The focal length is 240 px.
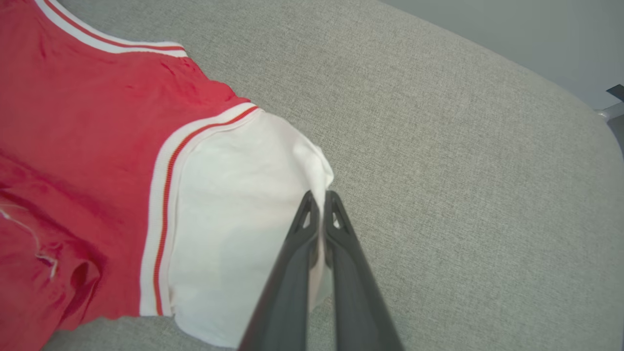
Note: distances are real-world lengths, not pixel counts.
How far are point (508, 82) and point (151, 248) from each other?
0.34 meters

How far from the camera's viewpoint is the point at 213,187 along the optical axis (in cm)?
15.1

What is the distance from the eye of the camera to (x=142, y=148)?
0.16 metres

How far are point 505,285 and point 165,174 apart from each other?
26.0 cm

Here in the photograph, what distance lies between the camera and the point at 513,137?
214 mm

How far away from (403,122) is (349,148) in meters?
0.06

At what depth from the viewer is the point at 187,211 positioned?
0.493 feet

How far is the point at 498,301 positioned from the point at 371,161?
0.469 feet

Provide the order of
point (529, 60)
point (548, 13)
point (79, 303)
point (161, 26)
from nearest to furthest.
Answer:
point (79, 303) < point (161, 26) < point (548, 13) < point (529, 60)

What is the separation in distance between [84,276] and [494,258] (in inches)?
11.16

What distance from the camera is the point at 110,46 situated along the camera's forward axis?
0.585ft

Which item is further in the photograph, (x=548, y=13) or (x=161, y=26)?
(x=548, y=13)

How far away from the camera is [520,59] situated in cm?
39.4

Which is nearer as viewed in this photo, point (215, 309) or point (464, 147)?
point (215, 309)

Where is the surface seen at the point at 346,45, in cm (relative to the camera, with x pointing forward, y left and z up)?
(21.6, -3.2, 11.7)

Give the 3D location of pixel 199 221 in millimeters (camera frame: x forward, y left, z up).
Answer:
(149, 70, -30)

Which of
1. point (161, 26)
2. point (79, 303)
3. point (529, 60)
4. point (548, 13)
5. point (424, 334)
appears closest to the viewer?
point (79, 303)

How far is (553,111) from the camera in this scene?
23.5 centimetres

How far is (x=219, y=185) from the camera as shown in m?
0.15

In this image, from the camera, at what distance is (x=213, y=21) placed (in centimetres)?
20.2

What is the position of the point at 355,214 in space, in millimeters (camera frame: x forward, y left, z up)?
(174, -32, -29)

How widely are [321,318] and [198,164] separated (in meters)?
0.13
